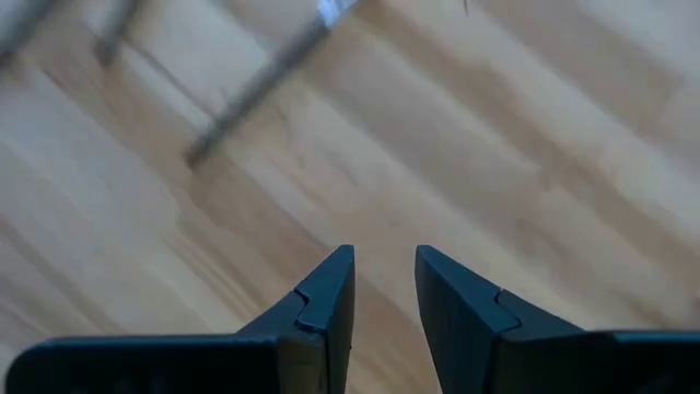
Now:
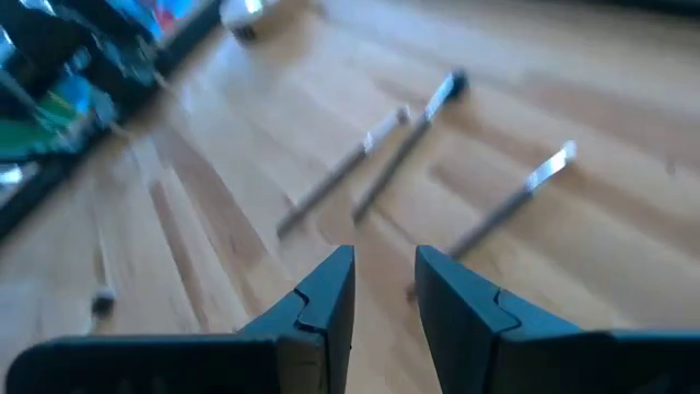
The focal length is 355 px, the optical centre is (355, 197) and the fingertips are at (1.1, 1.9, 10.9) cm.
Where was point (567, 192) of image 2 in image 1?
[364, 22]
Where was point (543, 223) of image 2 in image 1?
[337, 63]
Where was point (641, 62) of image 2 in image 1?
out of view
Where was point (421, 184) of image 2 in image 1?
[189, 8]
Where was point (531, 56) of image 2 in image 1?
out of view
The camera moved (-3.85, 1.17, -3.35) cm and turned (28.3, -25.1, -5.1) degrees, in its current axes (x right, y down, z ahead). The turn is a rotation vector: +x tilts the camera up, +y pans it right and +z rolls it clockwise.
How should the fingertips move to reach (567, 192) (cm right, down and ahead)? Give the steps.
In image 1: (364, 22)
Lens distortion: small
Corrected for the turn = (364, 22) rotated by (-28.3, 25.1, 5.1) degrees = (533, 212)
Disparity in x = 533 - 567 = -34 px
Pixels from centre = 533 - 355 = 178 px
Depth = (focal length * move right - pixels from centre * move ahead) / disparity = (355 * (-3.85) - 178 * (-3.35)) / (-34) = (-1366.75 - (-596.3)) / (-34) = -770.45 / (-34) = 22.7 cm
Right of the camera = (x - centre x) * depth / focal length = (567 - 355) * 22.7 / 355 = 13.6 cm
Down from the camera = (y - centre y) * depth / focal length = (192 - 197) * 22.7 / 355 = -0.3 cm
Offset = (right, down, depth) - fingertips = (13.6, -0.3, 22.7) - (1.1, 1.9, 10.9) = (12.5, -2.2, 11.8) cm
Would closing now pinch that exact spot? no
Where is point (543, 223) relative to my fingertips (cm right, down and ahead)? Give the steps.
In image 1: (337, 63)
Lens distortion: small
Corrected for the turn = (337, 63) rotated by (-28.3, 25.1, 5.1) degrees = (504, 250)
Disparity in x = 504 - 543 = -39 px
Pixels from centre = 504 - 355 = 149 px
Depth = (focal length * move right - pixels from centre * move ahead) / disparity = (355 * (-3.85) - 149 * (-3.35)) / (-39) = (-1366.75 - (-499.15)) / (-39) = -867.6 / (-39) = 22.2 cm
Right of the camera = (x - centre x) * depth / focal length = (543 - 355) * 22.2 / 355 = 11.8 cm
Down from the camera = (y - centre y) * depth / focal length = (223 - 197) * 22.2 / 355 = 1.6 cm
Offset = (right, down, depth) - fingertips = (11.8, 1.6, 22.2) - (1.1, 1.9, 10.9) = (10.7, -0.3, 11.3) cm
Would closing now pinch that exact spot? no
